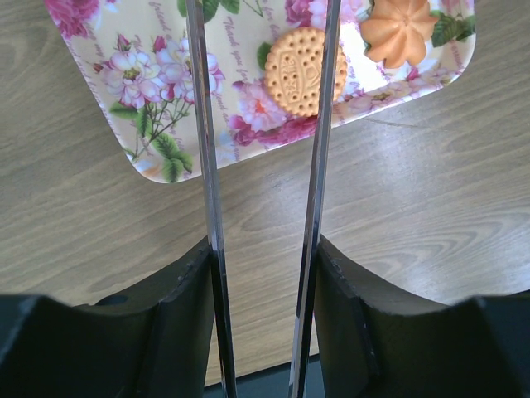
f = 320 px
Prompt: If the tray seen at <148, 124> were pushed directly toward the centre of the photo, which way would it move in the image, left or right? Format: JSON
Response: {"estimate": "right"}

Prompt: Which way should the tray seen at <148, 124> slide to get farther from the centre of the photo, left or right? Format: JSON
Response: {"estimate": "left"}

